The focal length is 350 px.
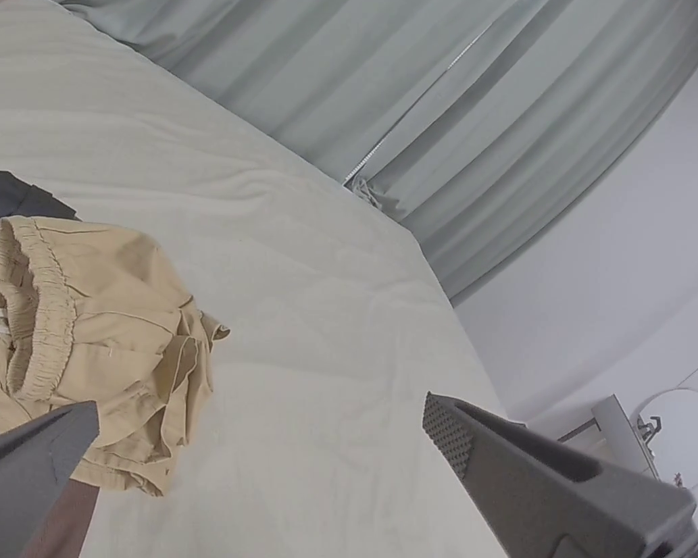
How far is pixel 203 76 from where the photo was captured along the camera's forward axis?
0.994 meters

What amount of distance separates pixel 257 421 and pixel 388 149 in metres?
1.306

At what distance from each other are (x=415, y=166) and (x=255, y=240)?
107.4 centimetres

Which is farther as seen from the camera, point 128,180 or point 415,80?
point 415,80

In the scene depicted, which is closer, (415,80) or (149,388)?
(149,388)

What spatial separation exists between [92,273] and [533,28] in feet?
5.622

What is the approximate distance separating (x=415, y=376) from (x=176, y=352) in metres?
0.666

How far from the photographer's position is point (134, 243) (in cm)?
33.4

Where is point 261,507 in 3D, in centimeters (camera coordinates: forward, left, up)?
(37.6, 8.8, -27.6)

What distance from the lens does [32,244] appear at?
223 millimetres

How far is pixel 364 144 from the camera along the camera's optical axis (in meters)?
1.418

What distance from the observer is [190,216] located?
576 mm

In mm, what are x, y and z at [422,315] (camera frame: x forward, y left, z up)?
(1211, -248, -124)

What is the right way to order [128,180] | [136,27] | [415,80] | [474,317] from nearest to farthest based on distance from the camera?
[128,180] → [136,27] → [415,80] → [474,317]

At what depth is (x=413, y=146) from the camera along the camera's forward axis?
1513 mm

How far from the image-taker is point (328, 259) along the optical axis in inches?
35.86

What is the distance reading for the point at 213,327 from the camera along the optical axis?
41.5cm

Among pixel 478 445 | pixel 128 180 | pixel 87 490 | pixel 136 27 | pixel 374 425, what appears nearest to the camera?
pixel 478 445

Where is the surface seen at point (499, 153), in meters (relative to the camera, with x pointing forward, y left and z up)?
(1.664, -0.765, 0.592)

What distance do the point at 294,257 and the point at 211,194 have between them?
0.759 ft

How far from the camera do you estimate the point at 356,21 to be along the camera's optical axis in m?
1.015

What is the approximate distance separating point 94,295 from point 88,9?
1086 mm

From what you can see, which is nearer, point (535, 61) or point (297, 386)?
point (297, 386)
